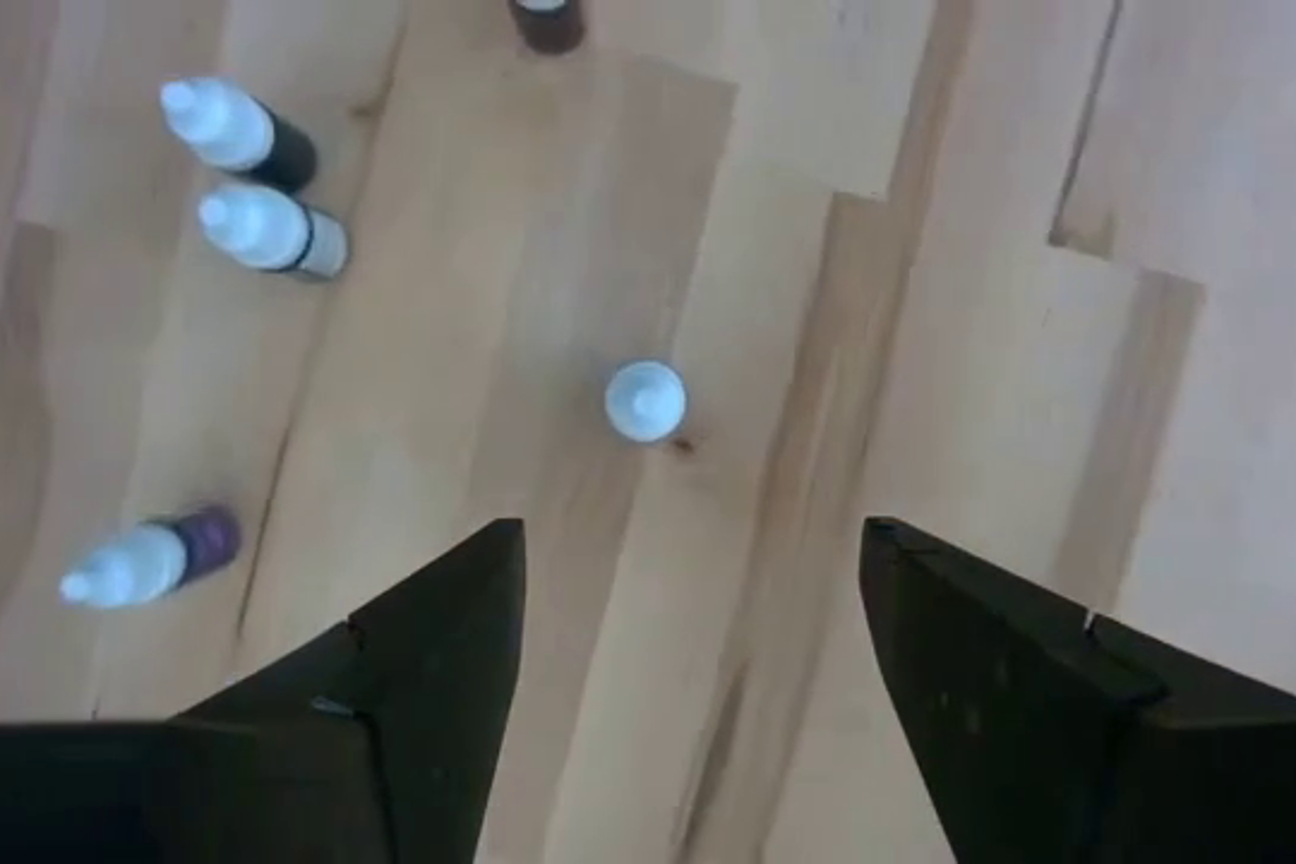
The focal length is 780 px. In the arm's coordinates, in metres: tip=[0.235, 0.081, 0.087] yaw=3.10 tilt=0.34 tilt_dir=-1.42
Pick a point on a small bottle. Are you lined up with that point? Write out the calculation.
Small bottle: pixel (265, 229)
Going straight down, the gripper lands at: (700, 489)
Offset right in the image ≈ -0.094 m
Offset up in the image ≈ 0.059 m
Image right, in the arm's axes = (cos(yaw), sin(yaw)) = (cos(3.10), sin(3.10)) = (-0.999, 0.042)
Image up, in the arm's axes = (-sin(yaw), cos(yaw)) = (-0.042, -0.999)
Move = offset right · image right + offset up · image up = -0.094 · (-0.999, 0.042) + 0.059 · (-0.042, -0.999) = (0.091, -0.063) m
Goal = tip + move = (0.235, 0.081) + (0.091, -0.063) = (0.326, 0.018) m
Distance to move = √(0.091² + (-0.063)²) = 0.111 m
Lined up (within 0.02 m)? 0.111 ≥ 0.02, so no
